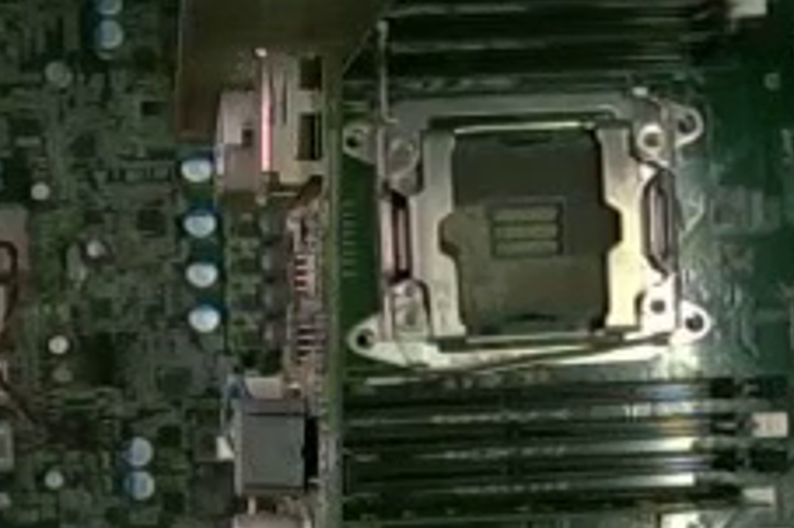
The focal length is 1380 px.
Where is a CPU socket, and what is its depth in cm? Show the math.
Position in the image: (526, 208)
Edges: (379, 236), (676, 226)
Size in pixels = √((676 - 379)² + (236 - 226)²) = 297 px
Physical size ≈ 8.3 cm
Depth = focal length × physical size / size in pixels = 1380 × 8.3 / 297 = 38.6 cm
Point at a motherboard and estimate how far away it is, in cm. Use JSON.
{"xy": [659, 456], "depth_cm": 38.8}
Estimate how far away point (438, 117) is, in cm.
38.3
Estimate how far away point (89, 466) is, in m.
0.39
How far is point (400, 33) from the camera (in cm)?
38.2
